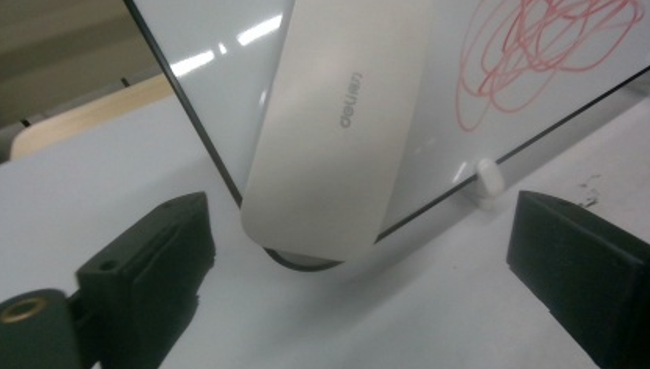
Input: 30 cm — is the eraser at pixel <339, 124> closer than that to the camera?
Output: Yes.
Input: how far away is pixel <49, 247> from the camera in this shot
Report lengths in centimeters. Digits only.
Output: 24.4
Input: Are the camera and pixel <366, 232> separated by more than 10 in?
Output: No.
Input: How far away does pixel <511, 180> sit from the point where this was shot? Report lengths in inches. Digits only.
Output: 8.7
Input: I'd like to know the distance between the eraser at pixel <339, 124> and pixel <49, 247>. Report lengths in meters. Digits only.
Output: 0.240
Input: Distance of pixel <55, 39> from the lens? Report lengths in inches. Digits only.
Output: 42.0
